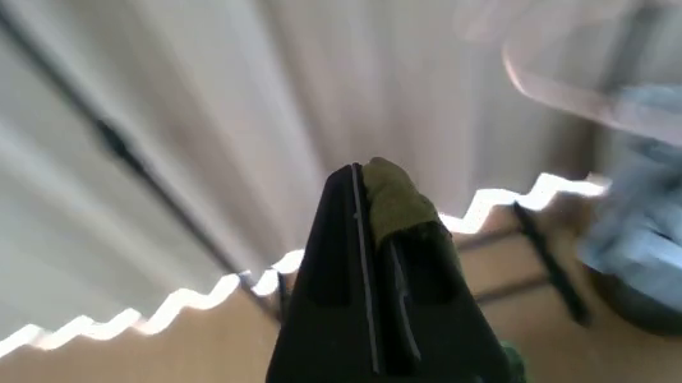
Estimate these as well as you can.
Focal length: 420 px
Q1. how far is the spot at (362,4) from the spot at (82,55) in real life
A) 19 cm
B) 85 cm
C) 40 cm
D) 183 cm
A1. C) 40 cm

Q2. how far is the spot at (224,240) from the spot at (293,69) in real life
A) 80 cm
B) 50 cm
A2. B) 50 cm

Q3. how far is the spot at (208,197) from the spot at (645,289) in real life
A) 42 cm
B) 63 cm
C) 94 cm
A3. C) 94 cm

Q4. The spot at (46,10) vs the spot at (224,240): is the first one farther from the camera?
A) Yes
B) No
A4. B) No

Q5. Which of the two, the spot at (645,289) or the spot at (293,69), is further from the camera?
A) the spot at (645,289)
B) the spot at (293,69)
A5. A) the spot at (645,289)

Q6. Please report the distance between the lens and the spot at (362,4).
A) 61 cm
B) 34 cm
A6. A) 61 cm

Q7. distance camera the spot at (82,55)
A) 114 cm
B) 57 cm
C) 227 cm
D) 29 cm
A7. B) 57 cm

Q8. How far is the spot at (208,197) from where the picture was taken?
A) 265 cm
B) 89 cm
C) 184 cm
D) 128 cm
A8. B) 89 cm

